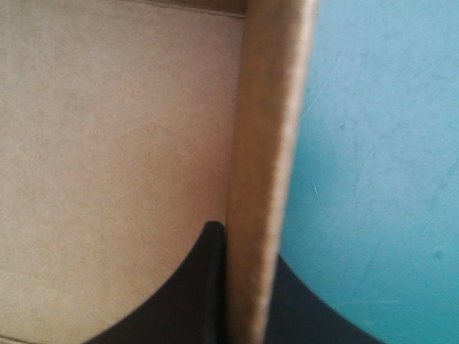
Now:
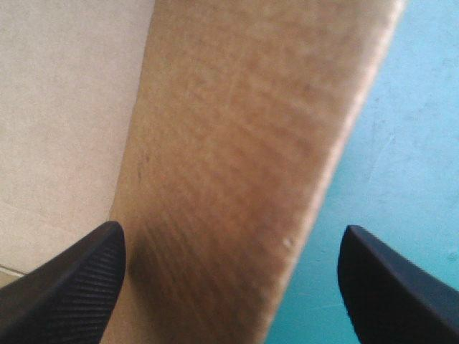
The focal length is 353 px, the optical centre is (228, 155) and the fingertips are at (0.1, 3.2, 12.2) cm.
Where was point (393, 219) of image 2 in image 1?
[381, 224]
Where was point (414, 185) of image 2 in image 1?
[396, 192]
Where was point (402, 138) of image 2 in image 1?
[381, 154]
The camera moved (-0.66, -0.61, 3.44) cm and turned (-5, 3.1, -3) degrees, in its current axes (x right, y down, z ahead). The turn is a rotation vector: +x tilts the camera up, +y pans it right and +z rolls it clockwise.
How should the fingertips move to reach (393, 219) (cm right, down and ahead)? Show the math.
Same point in image 1: (381, 224)
Lens distortion: small
Without the rotation = (381, 224) rotated by (5, -3.1, 3) degrees = (354, 198)
Disparity in x = 354 - 393 = -39 px
Pixels from centre = 354 - 228 = 126 px
Depth = (focal length * move right - pixels from centre * move ahead) / disparity = (353 * (-0.66) - 126 * 3.44) / (-39) = (-232.98 - 433.44) / (-39) = -666.42 / (-39) = 17.1 cm
Right of the camera = (x - centre x) * depth / focal length = (393 - 228) * 17.1 / 353 = 8.0 cm
Down from the camera = (y - centre y) * depth / focal length = (219 - 155) * 17.1 / 353 = 3.1 cm
From the fingertips = (right, down, depth) - fingertips = (8.0, 3.1, 17.1) - (0.1, 3.2, 12.2) = (7.9, -0.1, 4.9) cm
Is that point where the fingertips would close? no
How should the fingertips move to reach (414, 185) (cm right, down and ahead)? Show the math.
Same point in image 1: (396, 192)
Lens distortion: small
Without the rotation = (396, 192) rotated by (5, -3.1, 3) degrees = (371, 169)
Disparity in x = 371 - 414 = -43 px
Pixels from centre = 371 - 228 = 143 px
Depth = (focal length * move right - pixels from centre * move ahead) / disparity = (353 * (-0.66) - 143 * 3.44) / (-43) = (-232.98 - 491.92) / (-43) = -724.9 / (-43) = 16.9 cm
Right of the camera = (x - centre x) * depth / focal length = (414 - 228) * 16.9 / 353 = 8.9 cm
Down from the camera = (y - centre y) * depth / focal length = (185 - 155) * 16.9 / 353 = 1.4 cm
From the fingertips = (right, down, depth) - fingertips = (8.9, 1.4, 16.9) - (0.1, 3.2, 12.2) = (8.8, -1.8, 4.7) cm
Is that point where the fingertips would close? no
